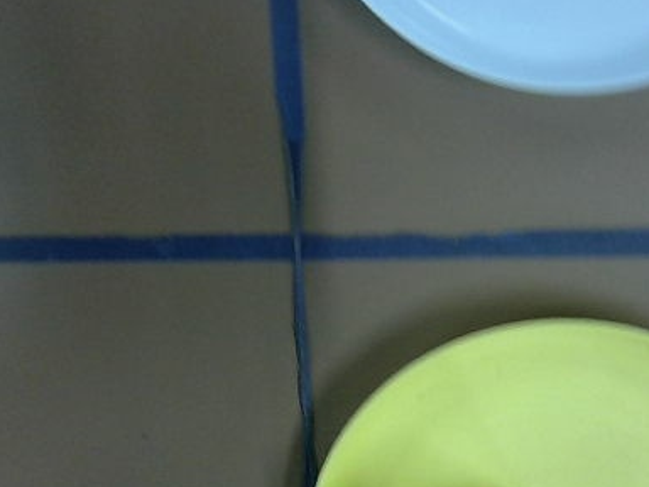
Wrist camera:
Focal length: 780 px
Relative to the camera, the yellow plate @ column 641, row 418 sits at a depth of 29 cm.
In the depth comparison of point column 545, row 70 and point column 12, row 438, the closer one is point column 545, row 70.
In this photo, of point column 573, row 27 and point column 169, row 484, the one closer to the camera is point column 573, row 27.
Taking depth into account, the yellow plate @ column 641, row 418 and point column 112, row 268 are 21 cm apart.
